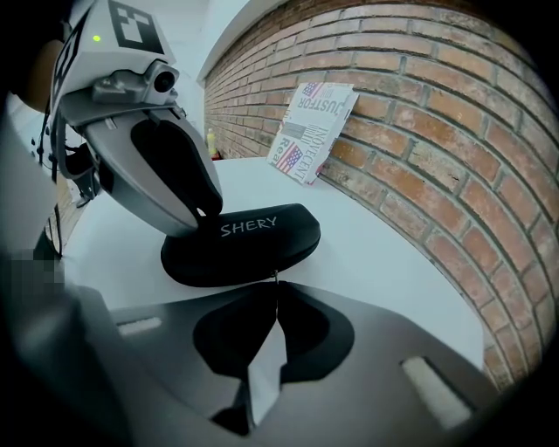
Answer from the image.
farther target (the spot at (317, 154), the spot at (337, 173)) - the spot at (337, 173)
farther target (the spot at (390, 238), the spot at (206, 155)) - the spot at (390, 238)
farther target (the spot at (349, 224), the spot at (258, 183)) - the spot at (258, 183)
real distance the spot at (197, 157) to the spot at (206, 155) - 0.6 inches
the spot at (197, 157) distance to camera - 3.9 inches
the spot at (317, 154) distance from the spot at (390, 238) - 9.1 inches
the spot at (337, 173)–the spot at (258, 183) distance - 8.2 inches
